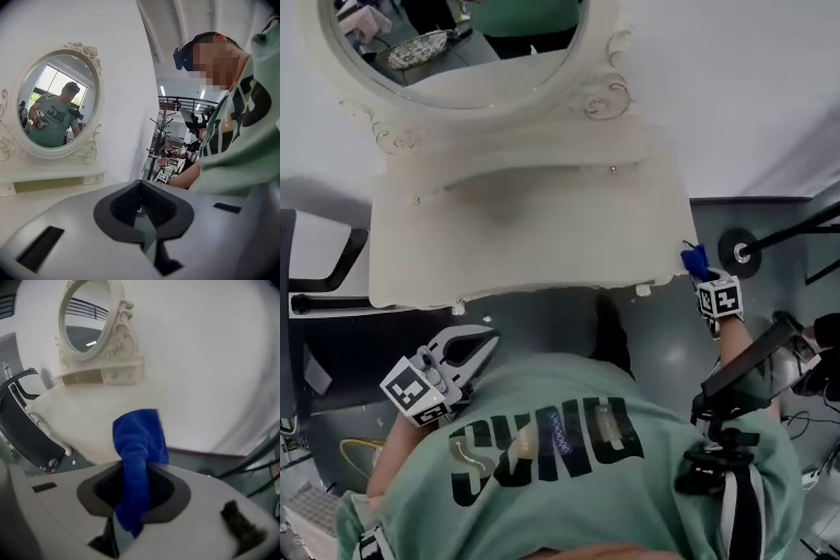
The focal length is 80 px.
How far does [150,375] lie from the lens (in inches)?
15.43

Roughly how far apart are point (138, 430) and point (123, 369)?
0.284 m

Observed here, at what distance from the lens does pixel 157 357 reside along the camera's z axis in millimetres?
326

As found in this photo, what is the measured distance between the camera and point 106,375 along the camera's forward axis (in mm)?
331

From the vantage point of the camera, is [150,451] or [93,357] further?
[93,357]

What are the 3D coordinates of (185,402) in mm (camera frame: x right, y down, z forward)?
(252, -94, 431)

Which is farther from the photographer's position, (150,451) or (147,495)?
(150,451)

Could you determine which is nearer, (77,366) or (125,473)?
(125,473)

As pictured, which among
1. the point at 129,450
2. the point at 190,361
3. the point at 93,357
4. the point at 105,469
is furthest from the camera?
the point at 93,357

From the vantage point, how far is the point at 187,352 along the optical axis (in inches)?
10.93

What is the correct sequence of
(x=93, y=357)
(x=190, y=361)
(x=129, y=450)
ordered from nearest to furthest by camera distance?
(x=129, y=450)
(x=190, y=361)
(x=93, y=357)

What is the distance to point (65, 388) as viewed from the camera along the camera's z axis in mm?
429

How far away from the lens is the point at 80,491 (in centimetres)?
3.8

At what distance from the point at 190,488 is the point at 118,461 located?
7.9 cm

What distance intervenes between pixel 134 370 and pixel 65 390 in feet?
1.482

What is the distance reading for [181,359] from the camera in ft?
0.998

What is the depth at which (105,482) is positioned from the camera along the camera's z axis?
6.0 cm

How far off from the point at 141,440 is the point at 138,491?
0.193 feet

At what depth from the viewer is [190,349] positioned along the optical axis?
0.266m

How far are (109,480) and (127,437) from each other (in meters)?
0.053

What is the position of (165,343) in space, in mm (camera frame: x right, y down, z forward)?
(111, -323, 279)

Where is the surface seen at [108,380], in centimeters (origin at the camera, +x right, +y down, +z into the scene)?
(-14.3, -18.2, 34.7)

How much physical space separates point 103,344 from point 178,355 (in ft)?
1.221
